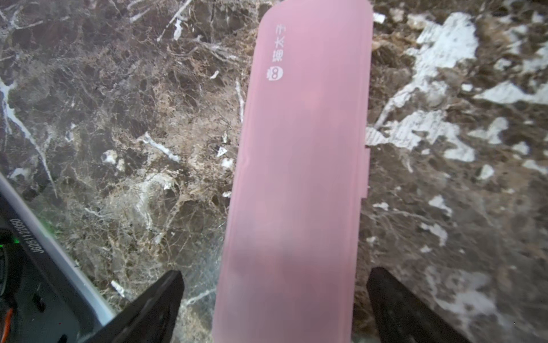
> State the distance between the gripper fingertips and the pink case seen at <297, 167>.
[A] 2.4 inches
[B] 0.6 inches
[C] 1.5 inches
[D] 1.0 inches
[A] 2.4 inches
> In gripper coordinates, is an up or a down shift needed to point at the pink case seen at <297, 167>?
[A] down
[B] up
[B] up
